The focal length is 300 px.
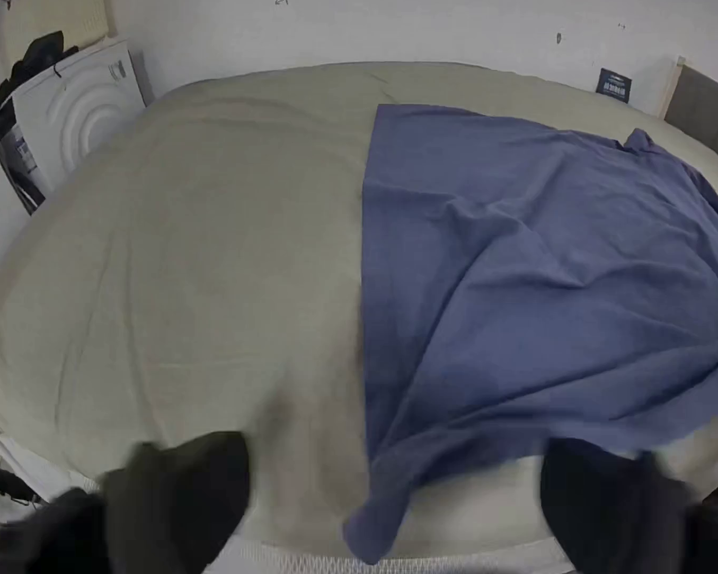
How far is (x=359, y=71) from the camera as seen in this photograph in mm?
662

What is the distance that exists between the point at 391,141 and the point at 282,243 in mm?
198

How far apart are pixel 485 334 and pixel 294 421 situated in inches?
4.94

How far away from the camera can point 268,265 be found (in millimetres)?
227

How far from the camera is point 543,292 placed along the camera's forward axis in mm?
189

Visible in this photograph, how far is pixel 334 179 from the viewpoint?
293mm

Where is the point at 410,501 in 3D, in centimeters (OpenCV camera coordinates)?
(2.3, 10.8, 12.4)

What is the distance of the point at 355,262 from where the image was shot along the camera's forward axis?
0.727ft

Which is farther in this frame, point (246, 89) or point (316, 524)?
point (246, 89)

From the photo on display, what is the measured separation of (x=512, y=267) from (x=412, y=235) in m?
0.081

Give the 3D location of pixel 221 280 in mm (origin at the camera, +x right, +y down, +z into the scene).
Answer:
(-108, -6, 222)

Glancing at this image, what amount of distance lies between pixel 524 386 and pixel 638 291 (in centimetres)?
15.9

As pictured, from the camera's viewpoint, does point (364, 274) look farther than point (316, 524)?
Yes

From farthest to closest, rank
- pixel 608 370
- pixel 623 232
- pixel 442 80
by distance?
pixel 442 80 > pixel 623 232 > pixel 608 370

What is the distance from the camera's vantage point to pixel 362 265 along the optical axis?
0.219m

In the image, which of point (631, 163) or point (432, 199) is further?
point (631, 163)

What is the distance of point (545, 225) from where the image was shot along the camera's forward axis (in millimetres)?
237

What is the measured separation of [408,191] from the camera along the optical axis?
271mm

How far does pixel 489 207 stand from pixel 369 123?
23.6 cm

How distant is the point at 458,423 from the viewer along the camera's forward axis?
136 millimetres

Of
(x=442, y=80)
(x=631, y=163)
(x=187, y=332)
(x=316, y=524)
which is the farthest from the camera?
(x=442, y=80)

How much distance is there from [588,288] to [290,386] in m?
0.227

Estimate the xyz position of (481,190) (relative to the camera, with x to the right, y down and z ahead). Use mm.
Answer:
(119, -97, 272)
